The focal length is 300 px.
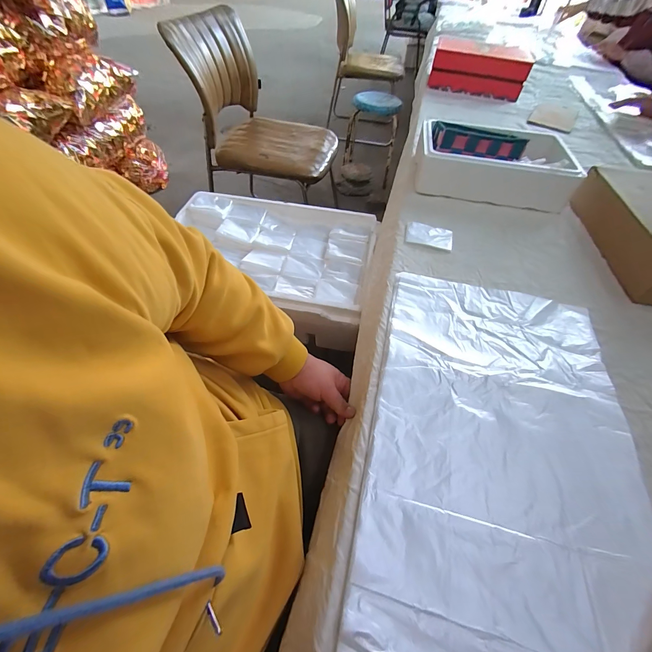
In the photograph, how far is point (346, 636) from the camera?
0.251 meters

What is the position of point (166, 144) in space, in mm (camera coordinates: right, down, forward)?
(-1023, -1165, 1949)

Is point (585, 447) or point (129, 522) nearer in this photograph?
point (129, 522)

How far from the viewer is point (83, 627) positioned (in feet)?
0.469

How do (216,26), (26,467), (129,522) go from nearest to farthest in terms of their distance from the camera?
1. (26,467)
2. (129,522)
3. (216,26)

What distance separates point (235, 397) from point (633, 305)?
64.9 centimetres

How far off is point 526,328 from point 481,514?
0.277 metres

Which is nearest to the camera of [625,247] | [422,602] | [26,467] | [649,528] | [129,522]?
[26,467]

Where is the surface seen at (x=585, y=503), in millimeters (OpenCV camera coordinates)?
(276, 189, 322)

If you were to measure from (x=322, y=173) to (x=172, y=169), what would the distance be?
1.045 m

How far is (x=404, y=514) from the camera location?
31.2cm

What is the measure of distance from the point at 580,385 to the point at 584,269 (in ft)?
0.882

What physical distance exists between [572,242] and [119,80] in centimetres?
171.3

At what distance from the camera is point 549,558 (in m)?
0.294

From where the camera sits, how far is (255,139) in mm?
1216

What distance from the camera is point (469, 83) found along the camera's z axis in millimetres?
1063

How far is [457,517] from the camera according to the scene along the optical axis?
313 millimetres

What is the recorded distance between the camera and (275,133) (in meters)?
1.244

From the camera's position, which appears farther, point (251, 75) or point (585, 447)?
point (251, 75)

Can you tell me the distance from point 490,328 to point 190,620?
1.533 ft

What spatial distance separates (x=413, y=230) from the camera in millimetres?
590

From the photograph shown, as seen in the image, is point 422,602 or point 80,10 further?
point 80,10

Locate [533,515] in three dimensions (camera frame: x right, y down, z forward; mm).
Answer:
(216, 197, 316)
